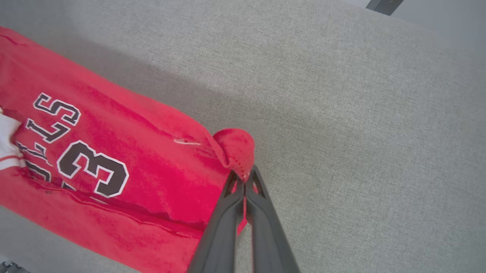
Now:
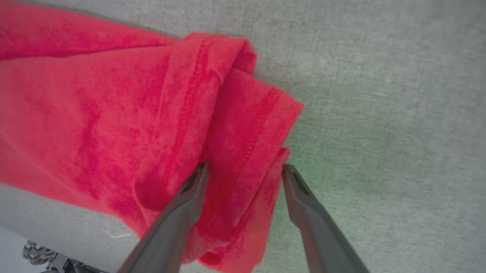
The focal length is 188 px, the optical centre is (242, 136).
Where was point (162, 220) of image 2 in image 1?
on the gripper
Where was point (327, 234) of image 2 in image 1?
on the gripper
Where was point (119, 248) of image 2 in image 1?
out of view
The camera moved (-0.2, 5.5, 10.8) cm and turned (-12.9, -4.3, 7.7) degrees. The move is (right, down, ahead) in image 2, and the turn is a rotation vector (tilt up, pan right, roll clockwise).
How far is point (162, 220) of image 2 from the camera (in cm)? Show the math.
Same point in image 1: it moves with the camera, so can't triangulate
Depth: about 6.7 cm
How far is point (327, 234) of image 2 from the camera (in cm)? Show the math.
Same point in image 1: it moves with the camera, so can't triangulate
Depth: about 6.4 cm
